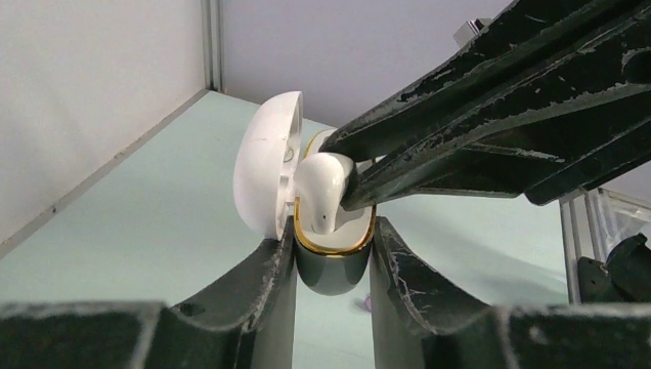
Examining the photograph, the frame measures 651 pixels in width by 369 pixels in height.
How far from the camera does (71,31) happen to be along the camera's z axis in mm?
578

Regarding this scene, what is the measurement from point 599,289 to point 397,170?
0.593m

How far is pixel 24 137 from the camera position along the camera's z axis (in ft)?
1.859

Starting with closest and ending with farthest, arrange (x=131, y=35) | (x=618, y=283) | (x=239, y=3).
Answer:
(x=618, y=283) < (x=131, y=35) < (x=239, y=3)

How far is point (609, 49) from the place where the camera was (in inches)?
4.10

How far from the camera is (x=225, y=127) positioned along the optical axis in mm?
821

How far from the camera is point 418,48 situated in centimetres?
76.6

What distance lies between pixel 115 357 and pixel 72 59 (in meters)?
0.675

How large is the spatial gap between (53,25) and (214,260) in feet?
1.173

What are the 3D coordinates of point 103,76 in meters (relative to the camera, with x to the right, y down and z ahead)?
(-0.329, -0.161, 0.660)

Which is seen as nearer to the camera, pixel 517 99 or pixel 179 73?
pixel 517 99

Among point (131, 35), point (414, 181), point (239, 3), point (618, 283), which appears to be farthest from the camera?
point (239, 3)

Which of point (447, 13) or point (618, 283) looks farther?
point (447, 13)

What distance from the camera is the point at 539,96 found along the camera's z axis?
0.358ft

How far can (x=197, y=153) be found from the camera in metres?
0.757

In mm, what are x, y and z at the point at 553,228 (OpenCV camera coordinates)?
(376, 72, 711)

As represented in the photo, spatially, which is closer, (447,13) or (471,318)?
(471,318)

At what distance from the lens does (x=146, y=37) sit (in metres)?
0.717

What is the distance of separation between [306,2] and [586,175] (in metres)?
0.733

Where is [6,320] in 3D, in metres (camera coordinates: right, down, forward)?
(-0.025, 0.011, 0.035)

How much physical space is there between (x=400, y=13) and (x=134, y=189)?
517mm

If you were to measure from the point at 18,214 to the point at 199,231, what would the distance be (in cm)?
23.2

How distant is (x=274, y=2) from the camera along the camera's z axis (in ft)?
2.650
